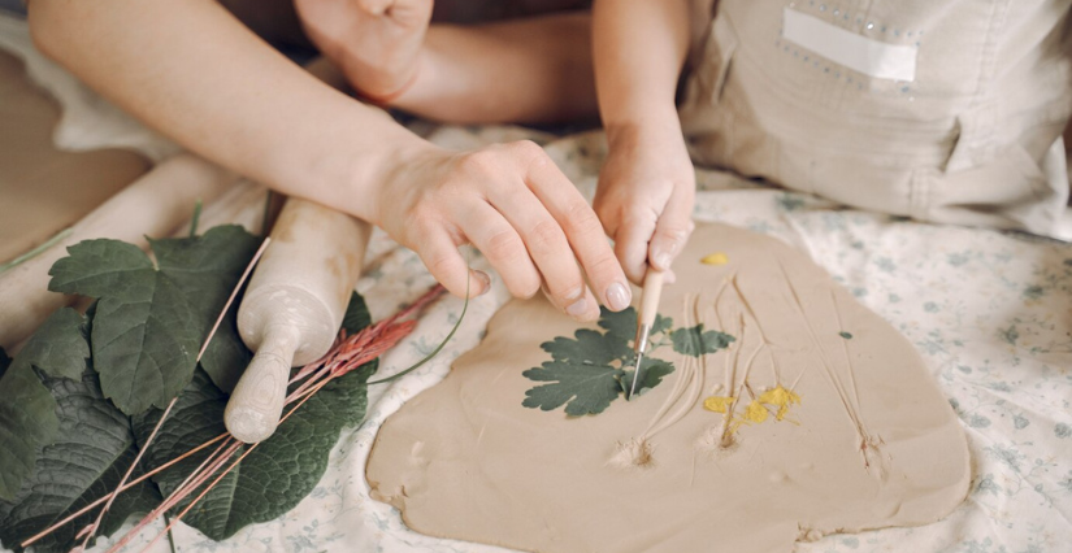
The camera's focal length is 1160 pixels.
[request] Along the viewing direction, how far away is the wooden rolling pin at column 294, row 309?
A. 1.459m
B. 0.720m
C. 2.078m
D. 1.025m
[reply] B. 0.720m
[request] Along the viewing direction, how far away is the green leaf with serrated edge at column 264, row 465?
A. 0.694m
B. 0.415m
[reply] A. 0.694m
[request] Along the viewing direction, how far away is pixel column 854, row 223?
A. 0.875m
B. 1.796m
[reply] A. 0.875m
